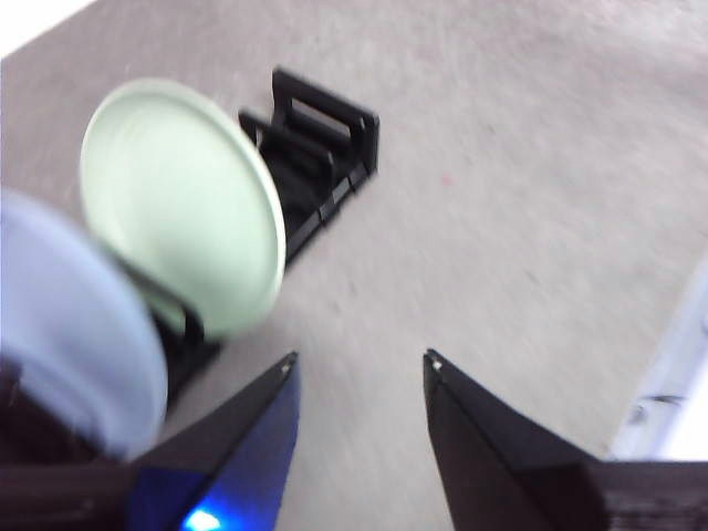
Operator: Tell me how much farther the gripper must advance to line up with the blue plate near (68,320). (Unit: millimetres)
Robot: 208 mm or so.
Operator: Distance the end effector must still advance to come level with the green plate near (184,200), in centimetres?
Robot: It's 27.7 cm.
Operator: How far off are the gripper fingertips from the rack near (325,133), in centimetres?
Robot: Looks like 39.1 cm.
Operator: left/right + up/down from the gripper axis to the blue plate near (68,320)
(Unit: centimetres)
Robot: The gripper should go 20.9 cm to the left and 9.0 cm down.
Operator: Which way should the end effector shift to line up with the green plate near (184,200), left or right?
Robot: Left, I think.
